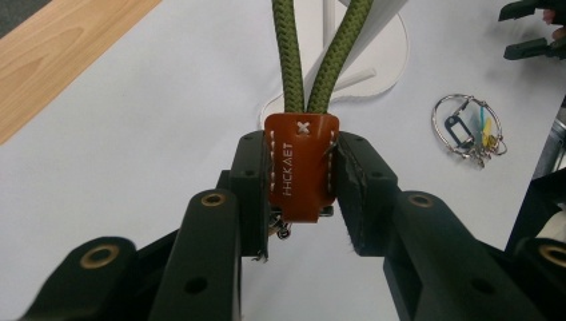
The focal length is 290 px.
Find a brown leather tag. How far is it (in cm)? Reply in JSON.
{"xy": [301, 134], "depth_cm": 9.8}
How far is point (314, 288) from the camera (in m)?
0.295
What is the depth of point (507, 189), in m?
0.383
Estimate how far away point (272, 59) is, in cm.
33.1
